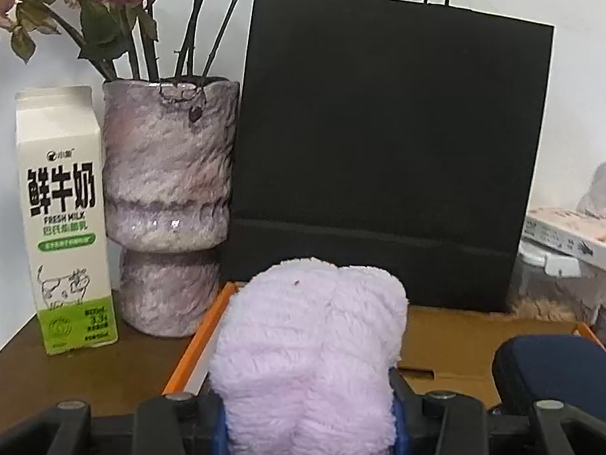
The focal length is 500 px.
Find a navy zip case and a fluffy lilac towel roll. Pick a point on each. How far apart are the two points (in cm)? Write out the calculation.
Navy zip case: at (567, 385), depth ≈ 16.4 cm
Fluffy lilac towel roll: at (311, 381), depth ≈ 11.3 cm
Difference in the image plane ≈ 9.8 cm
Depth difference = 16.4 - 11.3 = 5.1 cm
Distance = √(difference in the image plane² + depth difference²) = √(9.8² + 5.1²) = 11.0 cm
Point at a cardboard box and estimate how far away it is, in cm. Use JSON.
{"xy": [454, 325], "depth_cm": 41.9}
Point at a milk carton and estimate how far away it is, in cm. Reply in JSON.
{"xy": [66, 222], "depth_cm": 37.6}
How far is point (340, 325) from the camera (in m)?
0.13
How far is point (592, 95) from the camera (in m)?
0.47
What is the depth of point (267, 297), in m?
0.13
